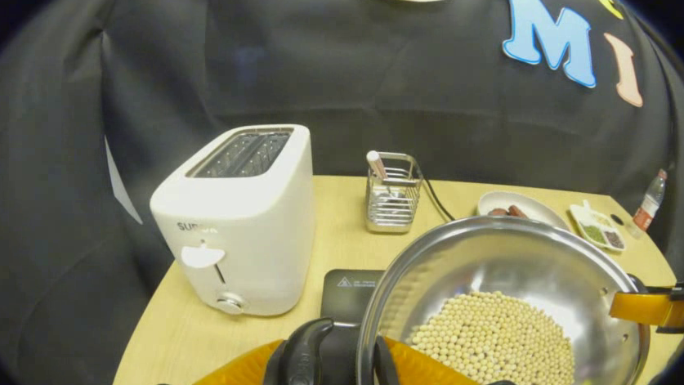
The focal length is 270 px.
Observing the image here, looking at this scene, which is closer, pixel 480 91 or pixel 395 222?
pixel 395 222

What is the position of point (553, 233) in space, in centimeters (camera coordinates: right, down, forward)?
(22.2, 4.2, 20.4)

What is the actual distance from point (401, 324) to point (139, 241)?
67.9cm

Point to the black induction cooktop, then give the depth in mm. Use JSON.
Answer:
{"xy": [345, 293], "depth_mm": 244}

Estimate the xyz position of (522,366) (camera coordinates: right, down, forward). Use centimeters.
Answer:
(15.3, 15.8, 12.9)

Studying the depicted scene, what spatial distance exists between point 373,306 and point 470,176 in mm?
588

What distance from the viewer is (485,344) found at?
0.519 ft

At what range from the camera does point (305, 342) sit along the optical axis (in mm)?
109

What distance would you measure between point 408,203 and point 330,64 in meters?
0.343

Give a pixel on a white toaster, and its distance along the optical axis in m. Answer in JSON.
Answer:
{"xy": [237, 223], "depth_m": 0.172}

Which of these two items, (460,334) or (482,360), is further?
(460,334)

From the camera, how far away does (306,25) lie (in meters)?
0.417

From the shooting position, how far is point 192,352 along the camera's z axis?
19.4cm

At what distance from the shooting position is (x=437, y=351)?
0.515 ft

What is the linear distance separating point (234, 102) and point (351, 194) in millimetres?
335

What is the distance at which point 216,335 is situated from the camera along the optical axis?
0.222m

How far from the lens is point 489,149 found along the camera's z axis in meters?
0.575

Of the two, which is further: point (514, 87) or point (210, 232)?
point (514, 87)

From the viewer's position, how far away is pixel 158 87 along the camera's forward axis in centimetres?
43.4

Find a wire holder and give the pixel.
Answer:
(391,194)

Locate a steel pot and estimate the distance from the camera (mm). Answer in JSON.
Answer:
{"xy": [508, 264], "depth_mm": 219}
